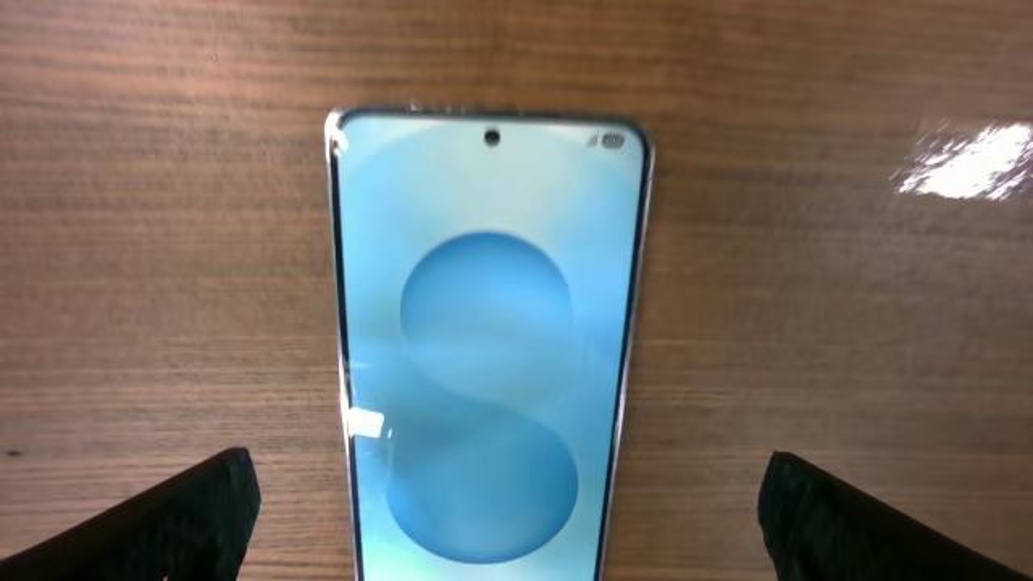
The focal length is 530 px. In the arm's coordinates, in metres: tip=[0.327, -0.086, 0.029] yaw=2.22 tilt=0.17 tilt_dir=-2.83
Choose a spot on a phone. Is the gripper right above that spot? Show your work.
Phone: at (489, 202)
Going straight down, the gripper lands at: (504, 369)
Error right in the picture ~ -0.004 m
Error up in the picture ~ 0.044 m
Picture right, in the arm's axes = (cos(yaw), sin(yaw)) = (cos(2.22), sin(2.22)) = (-0.605, 0.797)
Picture up, in the arm's axes = (-sin(yaw), cos(yaw)) = (-0.797, -0.605)
Move = error right * picture right + error up * picture up = -0.004 * (-0.605, 0.797) + 0.044 * (-0.797, -0.605) = (-0.033, -0.030) m
Goal = tip + move = (0.327, -0.086) + (-0.033, -0.030) = (0.294, -0.116) m
Length of the move = sqrt((-0.033)**2 + (-0.030)**2) = 0.045 m
Lined up (within 0.02 m)? 0.045 >= 0.02, so no
